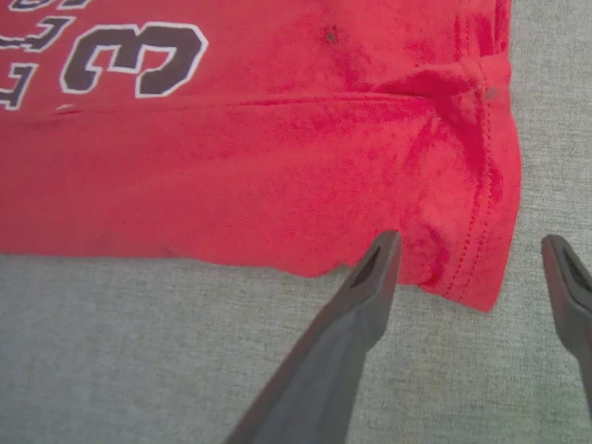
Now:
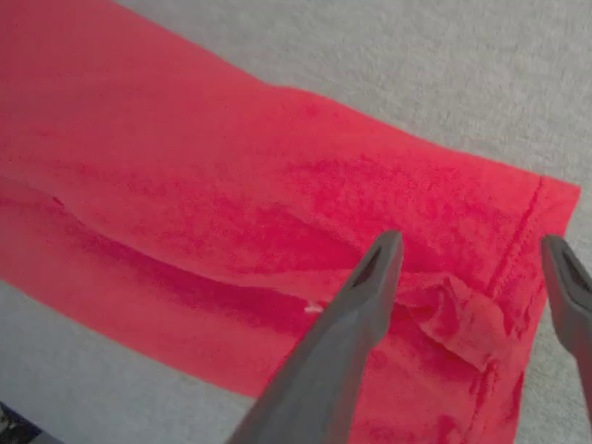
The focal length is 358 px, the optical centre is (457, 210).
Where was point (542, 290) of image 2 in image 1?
hidden
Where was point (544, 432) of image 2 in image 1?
out of view
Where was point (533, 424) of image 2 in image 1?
out of view
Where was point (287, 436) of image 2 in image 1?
on the gripper
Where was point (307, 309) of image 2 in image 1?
hidden
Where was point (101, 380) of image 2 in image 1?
out of view
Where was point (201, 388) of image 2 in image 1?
out of view
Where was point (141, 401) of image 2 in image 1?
out of view
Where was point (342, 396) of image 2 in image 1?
on the gripper
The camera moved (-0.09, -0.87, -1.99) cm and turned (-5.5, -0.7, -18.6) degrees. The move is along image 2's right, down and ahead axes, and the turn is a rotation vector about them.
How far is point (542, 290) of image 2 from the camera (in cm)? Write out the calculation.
Match in image 1: hidden, so can't triangulate
Depth ≈ 14.9 cm
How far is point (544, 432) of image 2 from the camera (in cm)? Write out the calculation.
Match in image 1: out of view, so can't triangulate
Depth ≈ 14.6 cm
